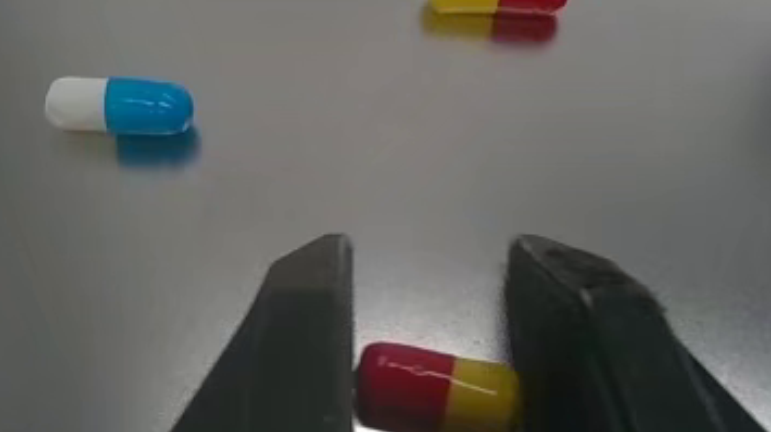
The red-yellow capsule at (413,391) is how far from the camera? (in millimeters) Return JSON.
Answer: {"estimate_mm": 93}
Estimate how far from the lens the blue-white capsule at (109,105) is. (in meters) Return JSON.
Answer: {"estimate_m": 0.114}
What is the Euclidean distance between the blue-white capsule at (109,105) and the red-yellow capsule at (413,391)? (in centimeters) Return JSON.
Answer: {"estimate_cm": 5.5}
